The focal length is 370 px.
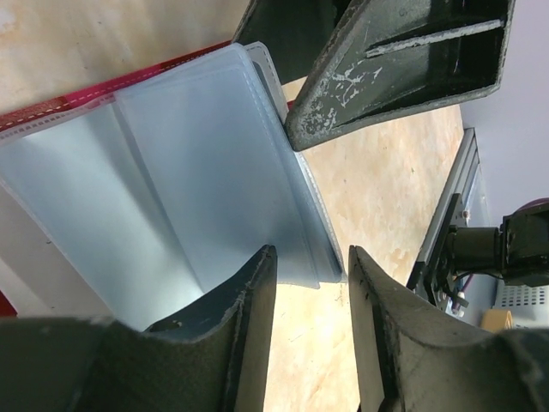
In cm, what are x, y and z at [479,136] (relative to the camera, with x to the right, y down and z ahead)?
(40.3, -13.7, 68.7)

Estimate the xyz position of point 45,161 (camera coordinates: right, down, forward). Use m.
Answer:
(-0.070, -0.014, 0.121)

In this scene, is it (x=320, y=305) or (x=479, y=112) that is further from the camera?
(x=479, y=112)

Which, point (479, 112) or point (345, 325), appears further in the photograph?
point (479, 112)

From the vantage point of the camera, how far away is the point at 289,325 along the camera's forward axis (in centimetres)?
22.5

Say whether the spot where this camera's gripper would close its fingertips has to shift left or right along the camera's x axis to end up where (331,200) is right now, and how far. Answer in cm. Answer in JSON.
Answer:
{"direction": "right", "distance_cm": 2.7}

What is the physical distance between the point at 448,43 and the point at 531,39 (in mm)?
595

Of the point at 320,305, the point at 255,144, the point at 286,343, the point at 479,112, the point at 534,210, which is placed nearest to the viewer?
the point at 255,144

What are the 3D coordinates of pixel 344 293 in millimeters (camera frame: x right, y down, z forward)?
(53, 67, 277)

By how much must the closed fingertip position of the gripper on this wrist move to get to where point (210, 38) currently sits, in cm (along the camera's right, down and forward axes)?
(-4.6, -10.1, 3.6)

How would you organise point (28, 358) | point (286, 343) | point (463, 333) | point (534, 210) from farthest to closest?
point (534, 210) > point (286, 343) > point (463, 333) > point (28, 358)

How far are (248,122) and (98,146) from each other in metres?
0.052

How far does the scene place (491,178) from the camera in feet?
2.362

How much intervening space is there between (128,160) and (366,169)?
22.3 centimetres

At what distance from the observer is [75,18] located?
13.7cm

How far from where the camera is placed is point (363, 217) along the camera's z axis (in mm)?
307

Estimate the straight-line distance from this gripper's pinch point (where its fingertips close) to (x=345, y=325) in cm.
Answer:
15.3

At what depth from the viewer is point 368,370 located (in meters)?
0.092

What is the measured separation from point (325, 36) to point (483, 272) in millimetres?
406

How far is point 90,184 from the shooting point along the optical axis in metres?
0.128

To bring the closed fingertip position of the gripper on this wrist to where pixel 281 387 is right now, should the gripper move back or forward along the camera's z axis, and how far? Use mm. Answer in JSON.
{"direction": "forward", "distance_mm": 69}

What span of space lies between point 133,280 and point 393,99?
0.112 meters

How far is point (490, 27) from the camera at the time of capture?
4.44 inches

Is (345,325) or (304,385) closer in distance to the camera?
(304,385)

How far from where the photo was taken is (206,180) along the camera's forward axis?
134 mm

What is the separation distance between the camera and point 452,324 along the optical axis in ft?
0.231
